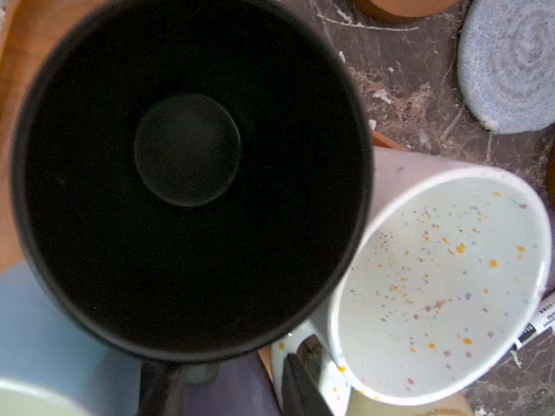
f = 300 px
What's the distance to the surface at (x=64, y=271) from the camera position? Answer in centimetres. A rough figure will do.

7 cm

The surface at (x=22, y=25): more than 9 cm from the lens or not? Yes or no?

Yes

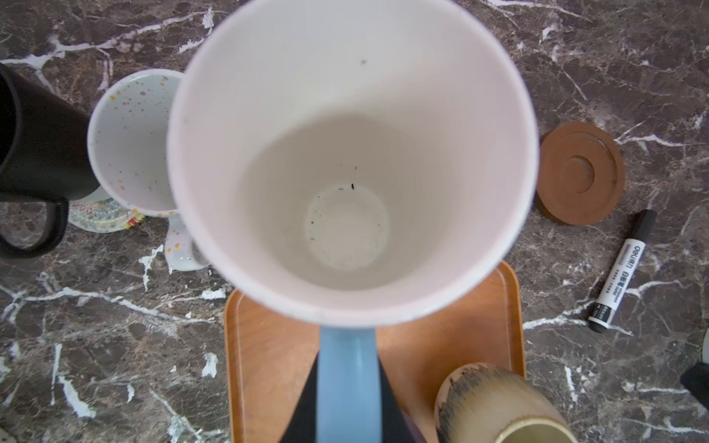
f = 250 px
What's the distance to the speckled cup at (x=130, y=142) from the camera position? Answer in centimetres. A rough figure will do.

18 cm

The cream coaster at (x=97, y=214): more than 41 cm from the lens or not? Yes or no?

No

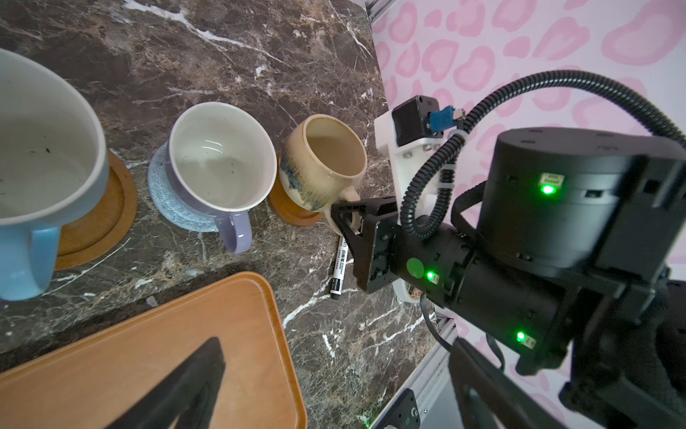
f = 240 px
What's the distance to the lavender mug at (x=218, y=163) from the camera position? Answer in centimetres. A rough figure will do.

28 cm

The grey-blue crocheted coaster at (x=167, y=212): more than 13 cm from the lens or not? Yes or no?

Yes

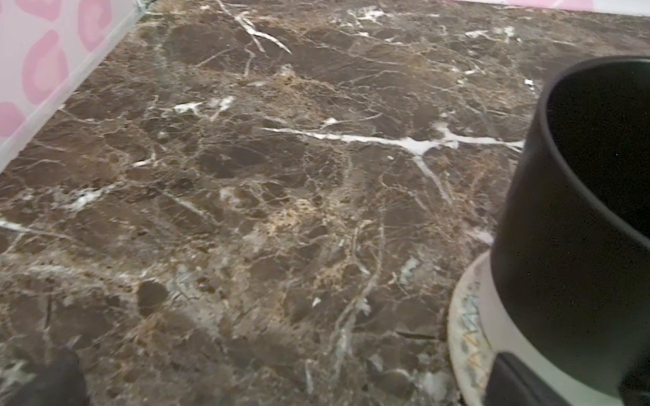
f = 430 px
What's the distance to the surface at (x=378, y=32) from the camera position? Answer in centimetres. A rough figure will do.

36 cm

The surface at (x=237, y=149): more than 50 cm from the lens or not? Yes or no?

No

